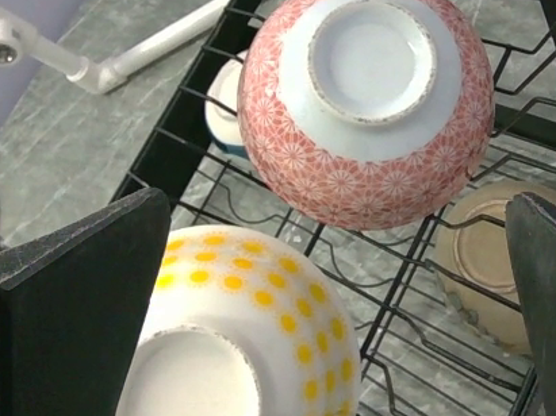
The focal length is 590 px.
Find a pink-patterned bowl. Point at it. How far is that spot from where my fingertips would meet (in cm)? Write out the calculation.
Where the fingertips would meet: at (337, 202), depth ≈ 14.9 cm
Pink-patterned bowl: at (367, 73), depth ≈ 21.4 cm
Ahead = object depth - fingertip depth = 21.4 - 14.9 = 6.5 cm
Right of the fingertips ≈ 0.8 cm
Down from the fingertips ≈ -3.9 cm
Straight-line distance = √(ahead² + right² + down²) = √(6.5² + 0.8² + (-3.9)²) = 7.6 cm
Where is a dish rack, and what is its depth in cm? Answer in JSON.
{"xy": [451, 400], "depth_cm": 41.3}
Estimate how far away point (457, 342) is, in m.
0.429
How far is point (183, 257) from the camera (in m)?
0.225
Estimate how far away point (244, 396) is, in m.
0.193
